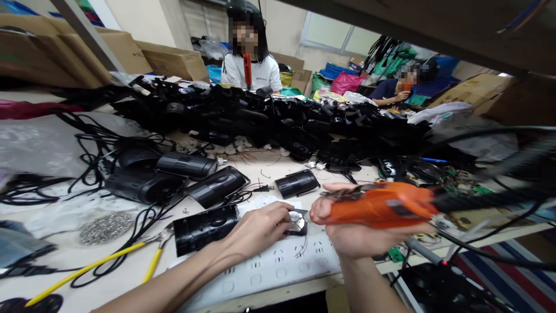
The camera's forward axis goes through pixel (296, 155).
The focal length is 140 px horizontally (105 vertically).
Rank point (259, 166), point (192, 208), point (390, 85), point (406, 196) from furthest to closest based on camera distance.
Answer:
point (390, 85)
point (259, 166)
point (192, 208)
point (406, 196)

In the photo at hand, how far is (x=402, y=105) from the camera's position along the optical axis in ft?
3.99

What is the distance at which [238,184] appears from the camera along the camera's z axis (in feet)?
1.11

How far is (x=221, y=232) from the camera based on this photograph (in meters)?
0.29

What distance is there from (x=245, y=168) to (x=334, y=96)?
1.35 meters

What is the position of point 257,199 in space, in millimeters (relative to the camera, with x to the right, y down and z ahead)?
(-103, 156, 368)

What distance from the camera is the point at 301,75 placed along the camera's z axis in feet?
7.82

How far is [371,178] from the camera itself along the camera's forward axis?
52.8 cm

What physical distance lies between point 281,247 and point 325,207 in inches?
7.66

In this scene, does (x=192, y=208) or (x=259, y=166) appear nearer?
(x=192, y=208)

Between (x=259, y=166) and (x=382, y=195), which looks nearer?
(x=382, y=195)

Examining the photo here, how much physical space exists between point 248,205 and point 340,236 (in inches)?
9.98

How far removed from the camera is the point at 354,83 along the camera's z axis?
81.95 inches

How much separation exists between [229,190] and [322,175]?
0.968ft

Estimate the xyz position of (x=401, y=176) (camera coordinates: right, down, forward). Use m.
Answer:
(0.437, 0.118, 0.566)

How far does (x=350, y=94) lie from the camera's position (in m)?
1.24

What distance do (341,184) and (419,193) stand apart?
0.07m

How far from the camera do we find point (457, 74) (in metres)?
2.43

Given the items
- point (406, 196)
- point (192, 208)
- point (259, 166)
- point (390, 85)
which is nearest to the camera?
point (406, 196)

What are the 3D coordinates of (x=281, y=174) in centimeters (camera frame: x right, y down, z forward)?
(-4.8, 8.3, 44.4)

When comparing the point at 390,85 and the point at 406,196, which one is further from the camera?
the point at 390,85

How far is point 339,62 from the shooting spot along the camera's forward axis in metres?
2.50

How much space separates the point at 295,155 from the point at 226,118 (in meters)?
0.29
